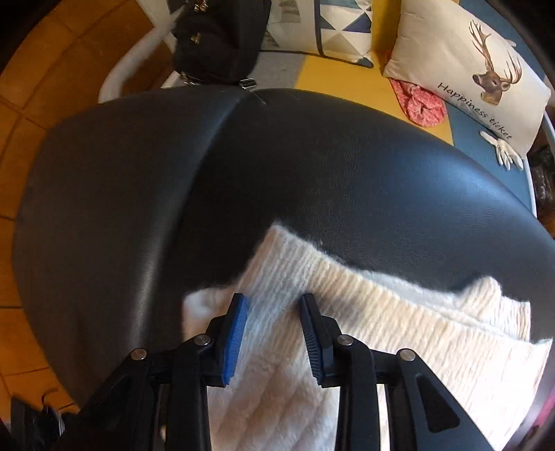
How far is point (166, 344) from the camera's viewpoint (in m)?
0.140

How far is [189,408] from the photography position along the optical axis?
4.3cm

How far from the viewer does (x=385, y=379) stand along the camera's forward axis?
62mm

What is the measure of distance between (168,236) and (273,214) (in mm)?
83

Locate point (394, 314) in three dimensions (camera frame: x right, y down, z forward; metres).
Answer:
(0.076, 0.045, 0.114)

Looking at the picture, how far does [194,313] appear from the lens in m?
0.137

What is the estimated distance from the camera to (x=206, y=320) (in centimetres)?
13.3

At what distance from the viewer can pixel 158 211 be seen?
156 mm

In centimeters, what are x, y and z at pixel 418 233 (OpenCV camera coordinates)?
(10.0, -0.6, 12.4)

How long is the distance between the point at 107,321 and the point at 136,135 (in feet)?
0.634

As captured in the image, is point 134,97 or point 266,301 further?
point 134,97

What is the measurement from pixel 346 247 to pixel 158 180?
0.158 metres

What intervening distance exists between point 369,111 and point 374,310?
0.154 m

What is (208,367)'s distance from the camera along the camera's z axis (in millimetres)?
65

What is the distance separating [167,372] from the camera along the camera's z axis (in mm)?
61

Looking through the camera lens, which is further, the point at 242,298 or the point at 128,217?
the point at 128,217

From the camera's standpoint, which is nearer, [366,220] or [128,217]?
[366,220]
